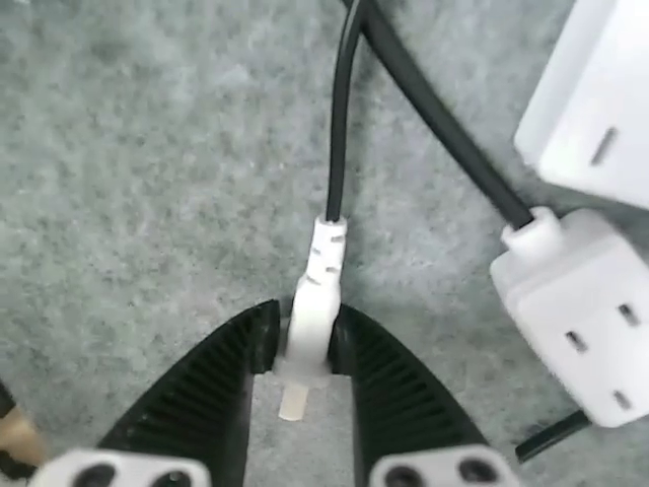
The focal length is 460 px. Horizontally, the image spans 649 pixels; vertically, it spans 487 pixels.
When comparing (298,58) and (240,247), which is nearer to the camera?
(298,58)

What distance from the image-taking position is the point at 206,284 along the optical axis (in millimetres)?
123

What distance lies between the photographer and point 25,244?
0.395 ft

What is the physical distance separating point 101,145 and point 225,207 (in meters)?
0.031

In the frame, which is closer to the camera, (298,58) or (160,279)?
(298,58)

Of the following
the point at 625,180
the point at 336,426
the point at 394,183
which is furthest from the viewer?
the point at 336,426

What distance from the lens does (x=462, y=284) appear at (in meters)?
0.119

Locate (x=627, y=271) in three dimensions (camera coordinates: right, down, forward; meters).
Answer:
(0.060, 0.006, 0.093)

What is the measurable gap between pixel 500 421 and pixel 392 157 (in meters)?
0.091

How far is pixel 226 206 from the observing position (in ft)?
0.367

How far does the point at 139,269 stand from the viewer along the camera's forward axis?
12.2 centimetres

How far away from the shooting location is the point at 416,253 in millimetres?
115

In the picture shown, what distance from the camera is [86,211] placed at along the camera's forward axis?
0.376 ft

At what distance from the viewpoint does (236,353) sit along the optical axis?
0.340ft

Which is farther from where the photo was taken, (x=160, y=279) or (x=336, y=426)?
(x=336, y=426)

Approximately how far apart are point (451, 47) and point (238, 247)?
0.222 feet

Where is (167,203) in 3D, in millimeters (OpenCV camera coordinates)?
(-41, -10, 112)

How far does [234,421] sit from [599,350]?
8.0cm

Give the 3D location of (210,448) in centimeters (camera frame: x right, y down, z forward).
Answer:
(-2.2, 3.6, 8.1)

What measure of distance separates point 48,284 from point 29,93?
52 millimetres

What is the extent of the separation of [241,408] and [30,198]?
75 millimetres

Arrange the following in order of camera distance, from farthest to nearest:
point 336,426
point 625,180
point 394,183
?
1. point 336,426
2. point 394,183
3. point 625,180

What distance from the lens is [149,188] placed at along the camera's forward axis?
0.363 feet
